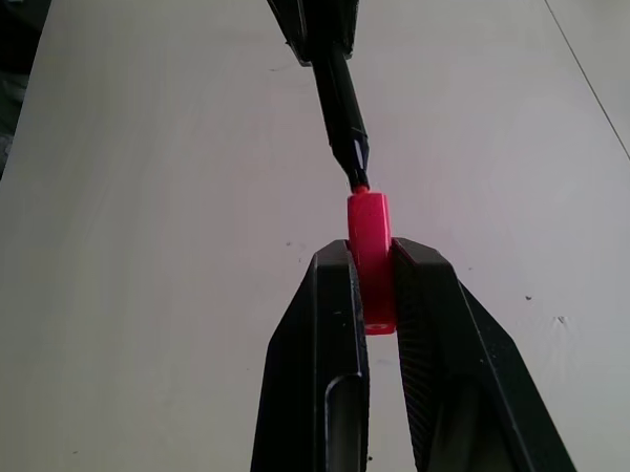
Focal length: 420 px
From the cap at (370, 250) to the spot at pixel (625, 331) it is 7.9 inches.
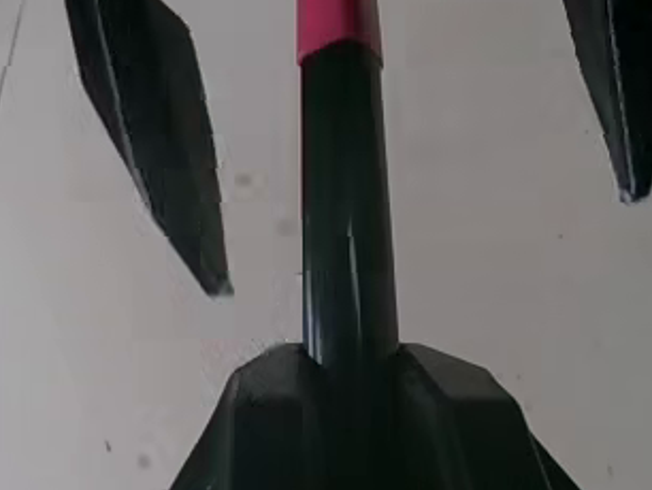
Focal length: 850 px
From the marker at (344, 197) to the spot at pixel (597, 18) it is 1.9 inches.
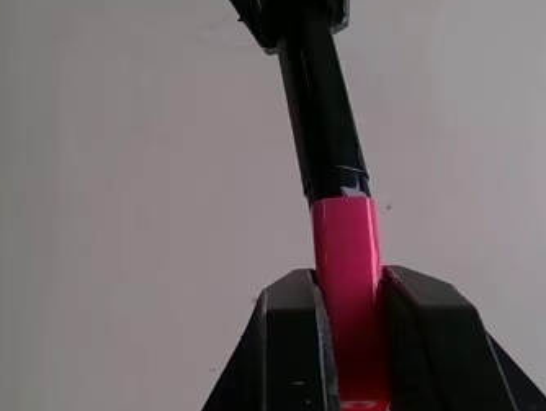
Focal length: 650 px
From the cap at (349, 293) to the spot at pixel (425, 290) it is 0.5 inches.
